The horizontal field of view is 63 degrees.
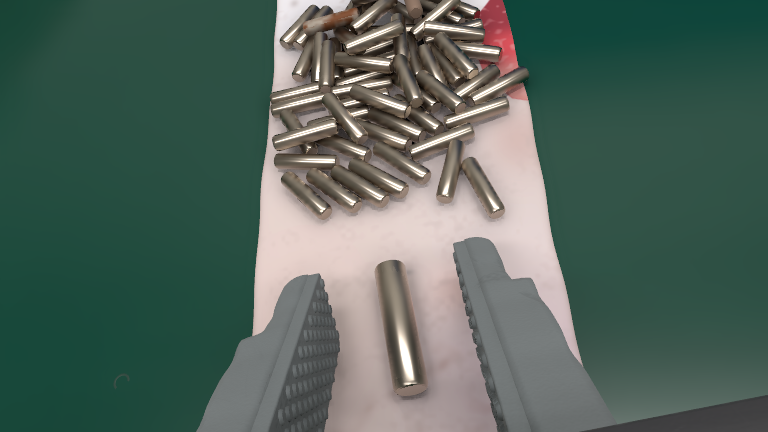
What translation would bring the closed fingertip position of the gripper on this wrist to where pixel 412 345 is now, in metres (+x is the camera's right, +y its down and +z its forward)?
(0.005, 0.013, -0.009)

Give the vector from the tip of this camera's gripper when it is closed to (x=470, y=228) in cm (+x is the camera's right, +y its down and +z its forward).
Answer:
(2.5, -1.9, 1.9)

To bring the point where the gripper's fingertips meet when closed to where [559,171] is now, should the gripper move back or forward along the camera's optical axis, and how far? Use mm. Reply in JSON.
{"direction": "forward", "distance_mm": 24}

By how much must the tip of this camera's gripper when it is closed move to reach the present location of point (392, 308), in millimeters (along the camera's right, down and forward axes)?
(-1, 4, -2)

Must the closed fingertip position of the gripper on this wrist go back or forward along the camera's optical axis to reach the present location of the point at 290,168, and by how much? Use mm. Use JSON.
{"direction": "forward", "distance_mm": 43}

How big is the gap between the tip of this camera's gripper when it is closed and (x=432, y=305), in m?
0.01

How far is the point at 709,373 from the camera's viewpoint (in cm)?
16.6

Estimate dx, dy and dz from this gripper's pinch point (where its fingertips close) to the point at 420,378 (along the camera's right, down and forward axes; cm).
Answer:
(0.7, 2.1, -1.4)

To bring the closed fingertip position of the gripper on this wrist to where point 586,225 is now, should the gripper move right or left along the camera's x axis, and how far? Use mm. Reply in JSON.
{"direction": "right", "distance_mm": 61}

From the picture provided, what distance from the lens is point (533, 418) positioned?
92mm

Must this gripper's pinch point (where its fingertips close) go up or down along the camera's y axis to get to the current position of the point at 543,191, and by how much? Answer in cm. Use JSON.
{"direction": "up", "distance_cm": 3.1}

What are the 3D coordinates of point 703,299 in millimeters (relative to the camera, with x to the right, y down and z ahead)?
(91, 24, 176)

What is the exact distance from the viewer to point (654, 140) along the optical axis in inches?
8.19

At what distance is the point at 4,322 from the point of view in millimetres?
218

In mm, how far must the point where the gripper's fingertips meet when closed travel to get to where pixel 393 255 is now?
21

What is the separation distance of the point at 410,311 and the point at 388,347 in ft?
0.04

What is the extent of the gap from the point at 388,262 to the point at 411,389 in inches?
1.53

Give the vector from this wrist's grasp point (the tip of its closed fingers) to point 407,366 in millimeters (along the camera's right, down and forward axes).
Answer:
(3, 18, -13)

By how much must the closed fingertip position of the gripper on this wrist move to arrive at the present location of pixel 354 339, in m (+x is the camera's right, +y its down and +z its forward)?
(-0.012, 0.014, 0.005)
